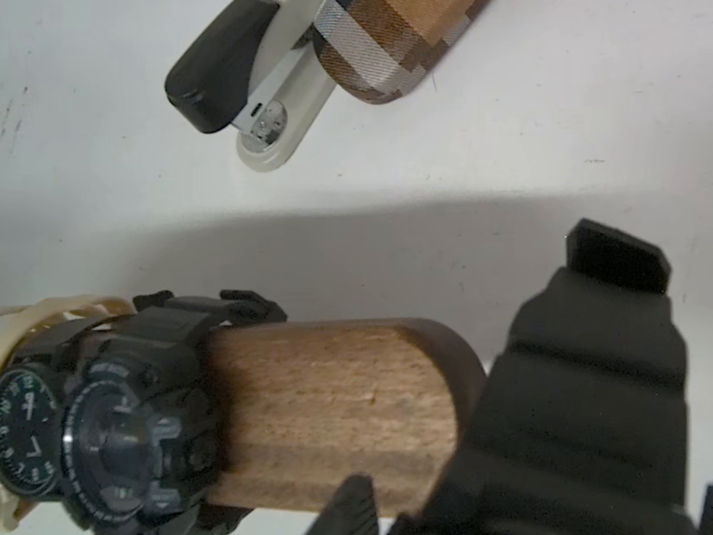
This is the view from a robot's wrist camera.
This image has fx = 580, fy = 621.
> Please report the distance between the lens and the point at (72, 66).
47.0 cm
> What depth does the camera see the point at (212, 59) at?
29.2 cm
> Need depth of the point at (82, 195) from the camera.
42.3 cm
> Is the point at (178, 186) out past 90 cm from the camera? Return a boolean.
false
